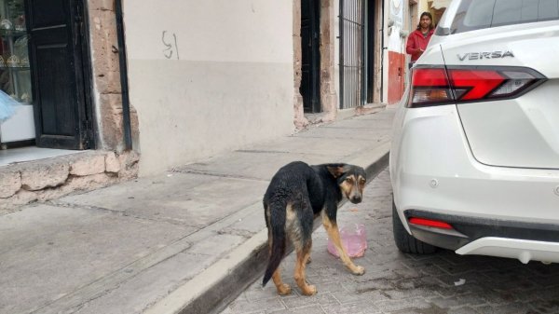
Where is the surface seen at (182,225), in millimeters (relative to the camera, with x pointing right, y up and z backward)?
(-731, -511, -3520)

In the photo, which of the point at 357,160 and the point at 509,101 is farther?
the point at 357,160

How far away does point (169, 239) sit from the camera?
322 centimetres

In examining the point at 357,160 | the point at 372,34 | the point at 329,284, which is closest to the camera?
the point at 329,284

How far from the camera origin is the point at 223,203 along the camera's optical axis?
406 centimetres

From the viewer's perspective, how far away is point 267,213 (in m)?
2.55

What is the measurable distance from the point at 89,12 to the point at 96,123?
108cm

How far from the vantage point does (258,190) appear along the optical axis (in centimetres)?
446

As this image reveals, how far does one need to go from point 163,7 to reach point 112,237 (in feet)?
9.56

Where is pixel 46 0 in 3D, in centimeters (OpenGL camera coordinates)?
(-233, 156, -468)

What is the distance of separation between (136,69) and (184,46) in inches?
32.9

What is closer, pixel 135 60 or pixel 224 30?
pixel 135 60

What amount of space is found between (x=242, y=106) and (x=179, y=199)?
2.87 m

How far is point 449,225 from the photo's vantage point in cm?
211

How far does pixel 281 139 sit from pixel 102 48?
3.77 m

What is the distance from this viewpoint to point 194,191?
4.45m

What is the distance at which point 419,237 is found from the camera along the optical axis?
230 cm

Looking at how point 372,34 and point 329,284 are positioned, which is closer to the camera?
point 329,284

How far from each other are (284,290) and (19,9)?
4.19 meters

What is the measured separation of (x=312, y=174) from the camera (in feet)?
8.97

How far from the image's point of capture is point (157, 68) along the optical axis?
5172mm

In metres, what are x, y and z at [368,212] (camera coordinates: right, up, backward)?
(0.81, -0.51, -4.28)

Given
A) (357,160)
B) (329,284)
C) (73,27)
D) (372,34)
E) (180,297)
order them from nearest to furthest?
(180,297), (329,284), (73,27), (357,160), (372,34)
